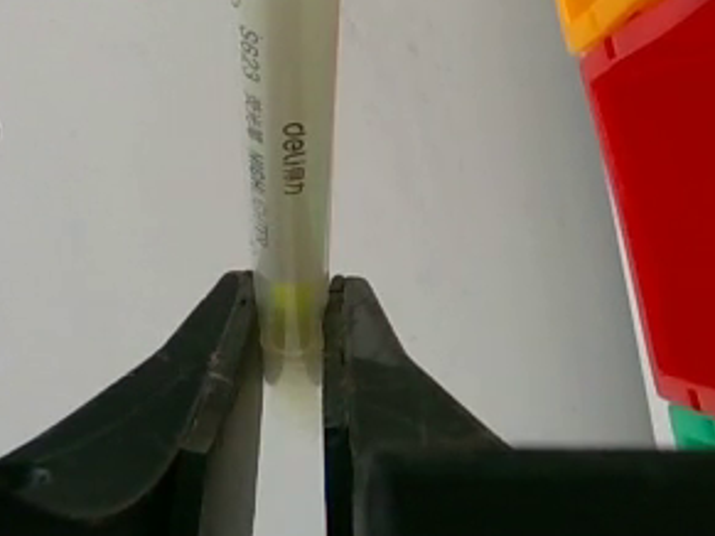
Distance from camera to the surface at 472,426: does it exceed 20cm?
No
If I'm looking through this camera, how far away is the surface at 168,394?
9.7cm.
what is distance of the surface at 571,156 to the camera
Somewhere near 64.2cm.
Tell me the distance between the camera and the surface at 595,220.
The surface at 595,220 sits about 65.3cm away.
What's the range from the camera to the surface at 534,234?
Approximately 65.3cm.
please estimate depth for the surface at 195,50
It's about 61.1cm away.
